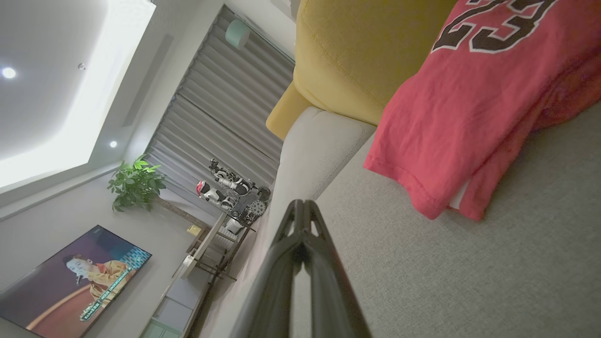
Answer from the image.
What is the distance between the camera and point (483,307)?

6.0 in, roughly.

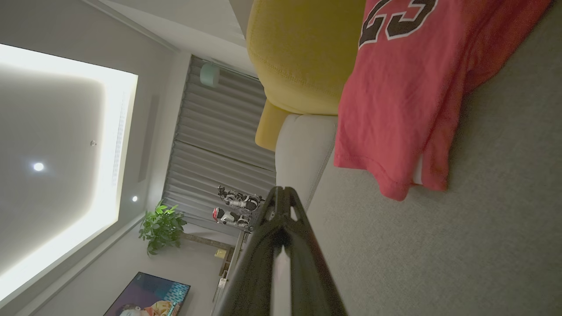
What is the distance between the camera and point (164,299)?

100.0 in, roughly.

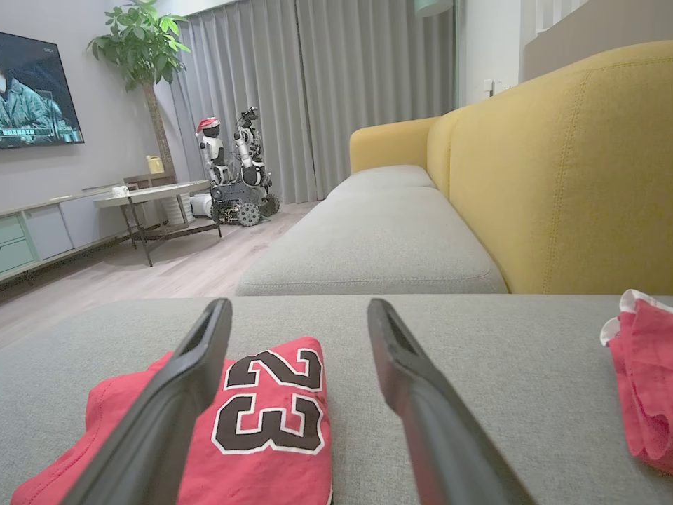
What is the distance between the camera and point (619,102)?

19.9 in, roughly.

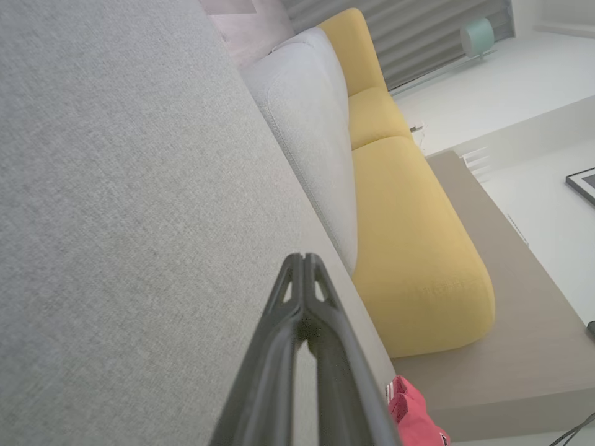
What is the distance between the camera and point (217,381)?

8.0 in, roughly.

